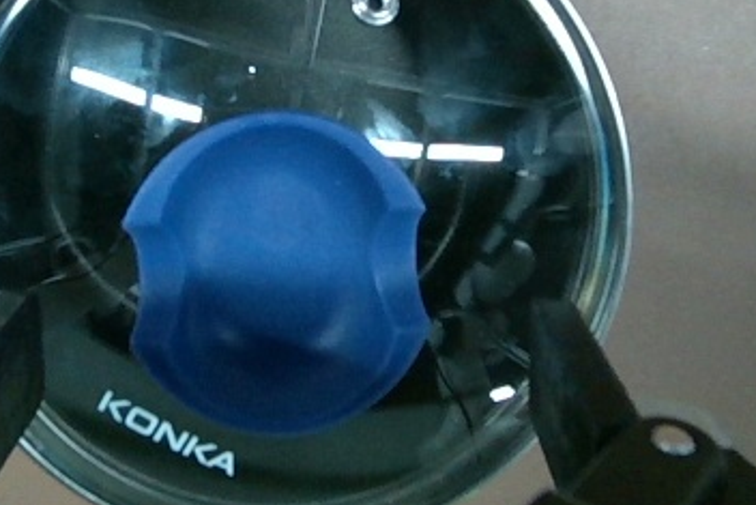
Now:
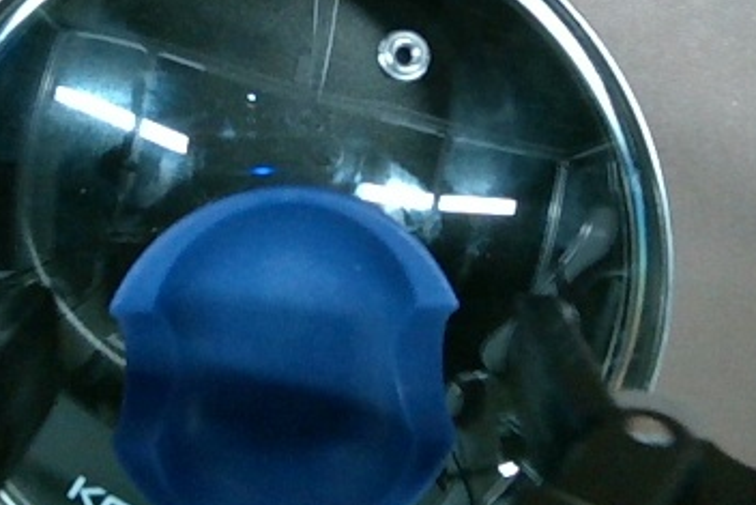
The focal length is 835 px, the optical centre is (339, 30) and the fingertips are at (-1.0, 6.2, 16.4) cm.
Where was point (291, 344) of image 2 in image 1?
[283, 252]
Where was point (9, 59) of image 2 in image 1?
[27, 26]
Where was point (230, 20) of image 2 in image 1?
out of view
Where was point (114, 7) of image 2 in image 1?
out of view
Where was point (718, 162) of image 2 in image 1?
[691, 103]
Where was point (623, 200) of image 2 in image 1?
[586, 137]
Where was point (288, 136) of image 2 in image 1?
[285, 97]
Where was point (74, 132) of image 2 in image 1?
[91, 107]
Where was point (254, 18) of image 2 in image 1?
out of view
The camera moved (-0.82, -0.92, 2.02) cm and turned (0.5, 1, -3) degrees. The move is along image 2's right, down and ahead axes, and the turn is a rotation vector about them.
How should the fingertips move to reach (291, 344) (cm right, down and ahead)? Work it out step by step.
In image 1: (283, 252)
Lens distortion: small
Corrected for the turn = (283, 252) rotated by (-0.5, -1, 3) degrees = (256, 257)
Parallax in y = 257 - 344 = -87 px
Pixels from centre = 257 - 30 = 227 px
Depth = (focal length * move down - pixels from centre * move ahead) / parallax = (835 * (-0.92) - 227 * 2.02) / (-87) = (-768.2 - 458.54) / (-87) = -1226.74 / (-87) = 14.1 cm
Right of the camera = (x - centre x) * depth / focal length = (291 - 339) * 14.1 / 835 = -0.8 cm
Down from the camera = (y - centre y) * depth / focal length = (344 - 30) * 14.1 / 835 = 5.3 cm
From the fingertips = (right, down, depth) - fingertips = (-0.8, 5.3, 14.1) - (-1.0, 6.2, 16.4) = (0.2, -0.9, -2.3) cm
Between the fingers? maybe
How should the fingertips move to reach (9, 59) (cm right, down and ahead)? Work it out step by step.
In image 1: (27, 26)
Lens distortion: small
Corrected for the turn = (27, 26) rotated by (-0.5, -1, 3) degrees = (11, 16)
Parallax in y = 16 - 59 = -43 px
Pixels from centre = 16 - 30 = -14 px
Depth = (focal length * move down - pixels from centre * move ahead) / parallax = (835 * (-0.92) - (-14) * 2.02) / (-43) = (-768.2 - (-28.28)) / (-43) = -739.92 / (-43) = 17.2 cm
Right of the camera = (x - centre x) * depth / focal length = (9 - 339) * 17.2 / 835 = -6.8 cm
Down from the camera = (y - centre y) * depth / focal length = (59 - 30) * 17.2 / 835 = 0.6 cm
From the fingertips = (right, down, depth) - fingertips = (-6.8, 0.6, 17.2) - (-1.0, 6.2, 16.4) = (-5.8, -5.6, 0.8) cm
Between the fingers? no
